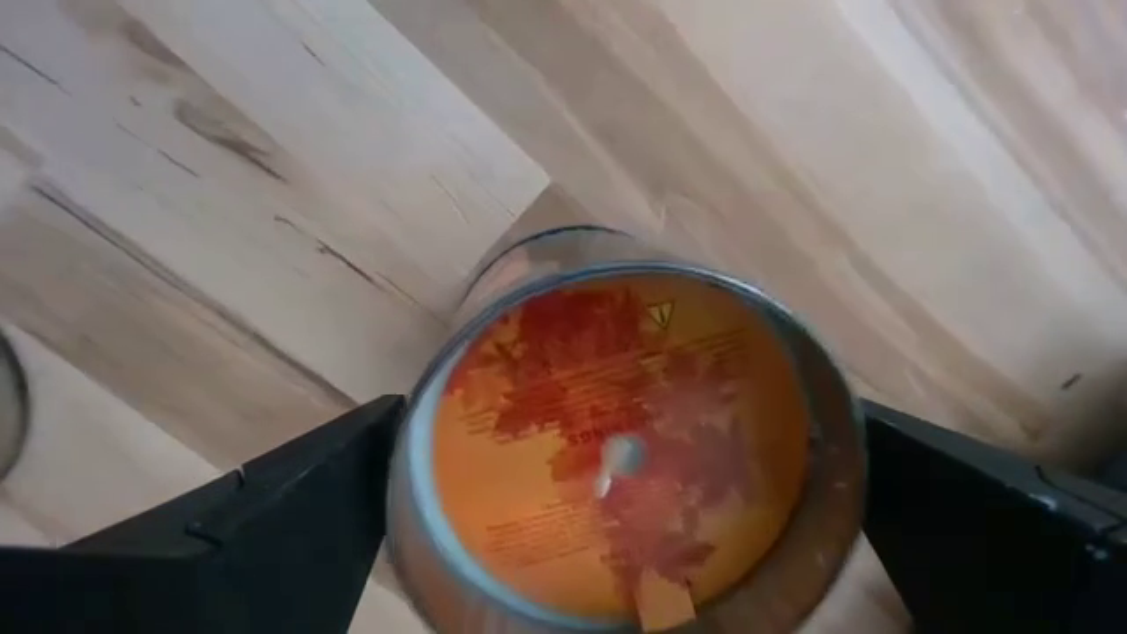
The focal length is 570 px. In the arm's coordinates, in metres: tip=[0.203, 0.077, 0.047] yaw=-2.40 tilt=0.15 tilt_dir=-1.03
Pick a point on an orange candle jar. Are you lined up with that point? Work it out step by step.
Orange candle jar: at (615, 439)
Spot straight below the gripper: (631, 414)
Error right in the picture ≈ -0.004 m
Error up in the picture ≈ -0.001 m
Picture right, in the arm's axes = (cos(yaw), sin(yaw)) = (cos(-2.40), sin(-2.40)) = (-0.737, -0.675)
Picture up, in the arm's axes = (-sin(yaw), cos(yaw)) = (0.675, -0.737)
Move = error right × picture right + error up × picture up = -0.004 × (-0.737, -0.675) + (-0.001) × (0.675, -0.737) = (0.002, 0.003) m
New position = tip + move = (0.203, 0.077) + (0.002, 0.003) = (0.205, 0.080) m
Length of the move = √(0.002² + 0.003²) = 0.004 m
Lined up (within 0.02 m)? 0.004 < 0.02, so yes
